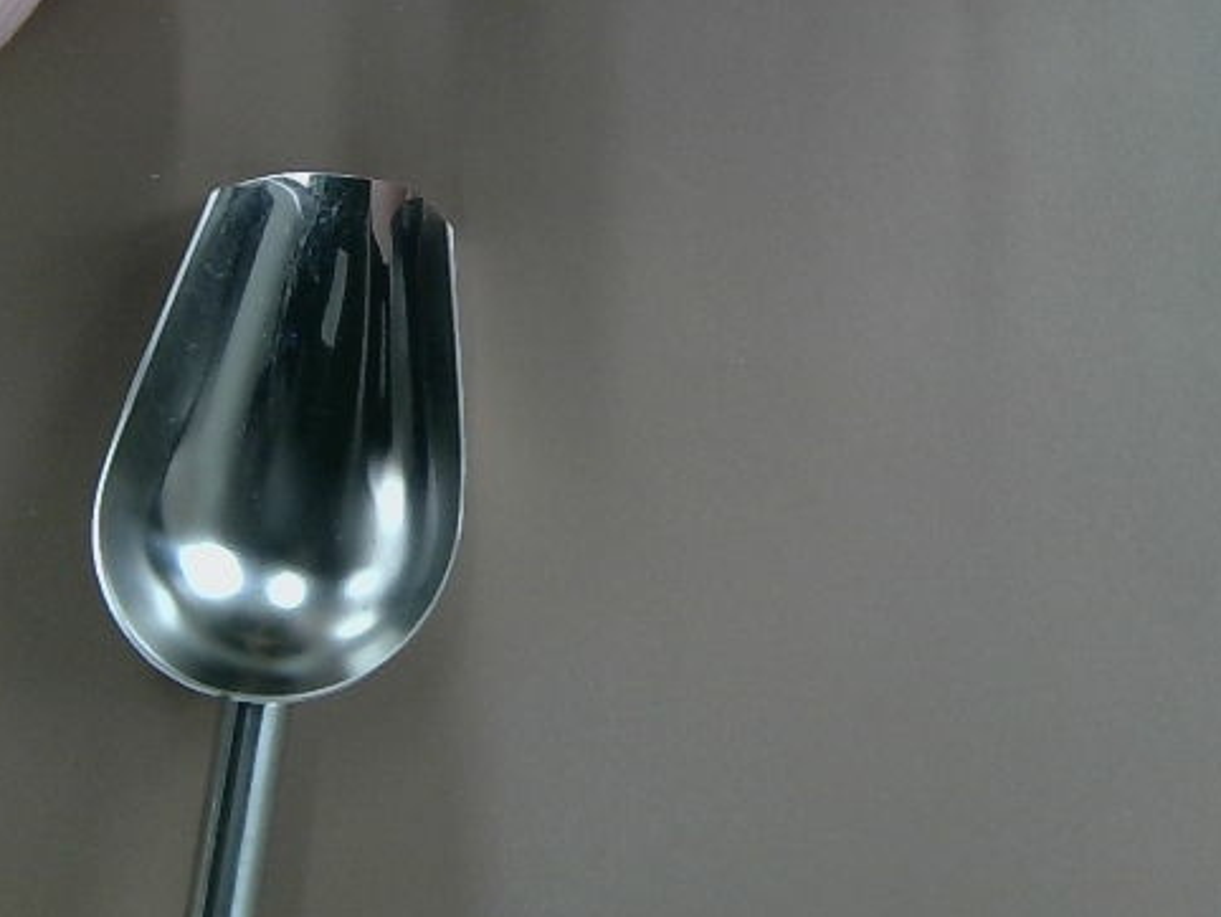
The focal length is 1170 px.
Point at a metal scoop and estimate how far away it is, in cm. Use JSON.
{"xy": [277, 500], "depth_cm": 32.7}
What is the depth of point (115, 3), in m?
0.356
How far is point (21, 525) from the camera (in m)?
0.353
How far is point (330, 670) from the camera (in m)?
0.314
